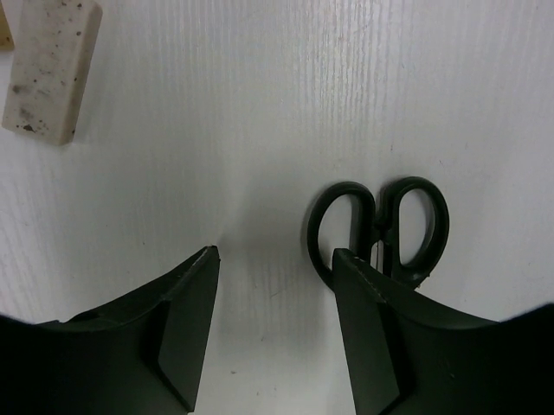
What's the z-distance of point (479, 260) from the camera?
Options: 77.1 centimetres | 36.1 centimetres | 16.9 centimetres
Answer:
16.9 centimetres
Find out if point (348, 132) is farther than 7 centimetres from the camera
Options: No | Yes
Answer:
Yes
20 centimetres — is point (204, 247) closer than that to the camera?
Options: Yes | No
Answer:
Yes
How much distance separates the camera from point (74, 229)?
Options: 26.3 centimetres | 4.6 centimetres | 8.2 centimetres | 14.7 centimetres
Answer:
14.7 centimetres
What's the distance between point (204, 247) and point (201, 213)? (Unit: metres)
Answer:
0.017 metres
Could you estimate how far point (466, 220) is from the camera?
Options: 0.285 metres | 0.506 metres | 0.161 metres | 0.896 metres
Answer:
0.161 metres
